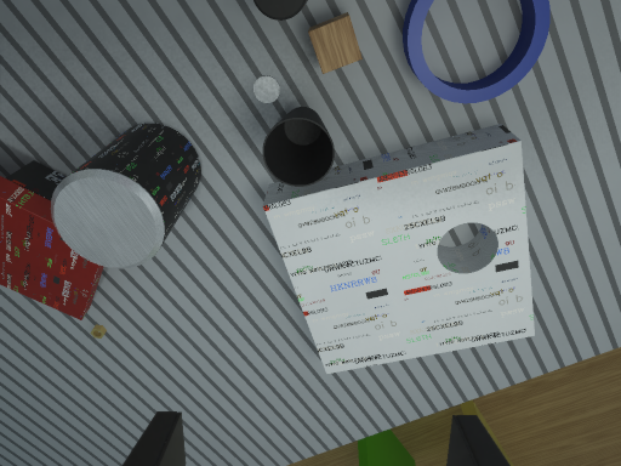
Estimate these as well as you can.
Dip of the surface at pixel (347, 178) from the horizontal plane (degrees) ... 89
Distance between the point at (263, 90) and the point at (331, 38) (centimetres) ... 7.2
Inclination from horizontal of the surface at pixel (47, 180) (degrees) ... 90
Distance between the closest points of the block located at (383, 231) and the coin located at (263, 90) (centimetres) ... 6.6
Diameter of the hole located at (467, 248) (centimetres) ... 4.9
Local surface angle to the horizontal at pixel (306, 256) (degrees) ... 0
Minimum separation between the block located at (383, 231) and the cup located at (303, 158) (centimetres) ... 1.9
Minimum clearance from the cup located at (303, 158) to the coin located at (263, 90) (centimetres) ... 1.4
